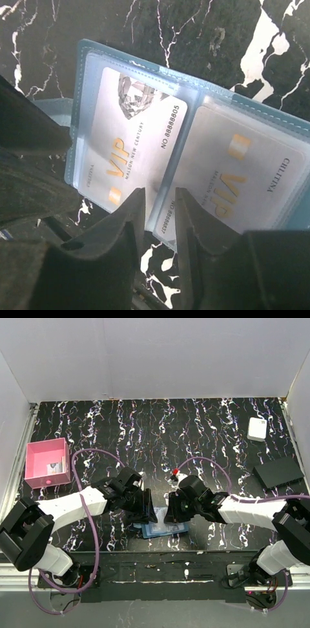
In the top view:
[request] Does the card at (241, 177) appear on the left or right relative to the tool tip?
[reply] Right
